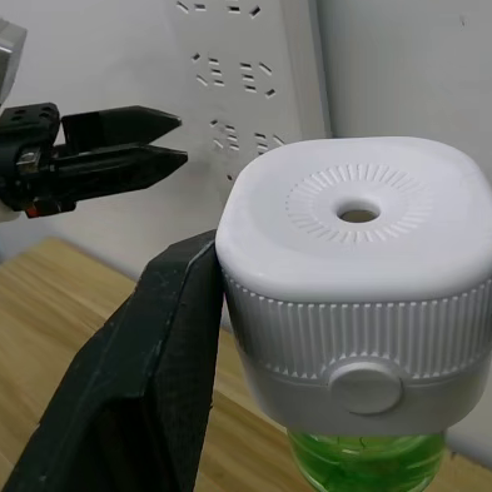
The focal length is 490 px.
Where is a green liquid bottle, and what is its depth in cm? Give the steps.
Position in the image: (362, 465)
Edges: (297, 461), (439, 464)
Size in pixels = sqrt((439 - 297)^2 + (464 - 461)^2) = 142 px
Physical size ≈ 3.1 cm
Depth = focal length * physical size / size in pixels = 490 * 3.1 / 142 = 10.7 cm
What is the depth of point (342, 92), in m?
0.27
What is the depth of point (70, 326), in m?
0.51
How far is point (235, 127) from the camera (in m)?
0.28
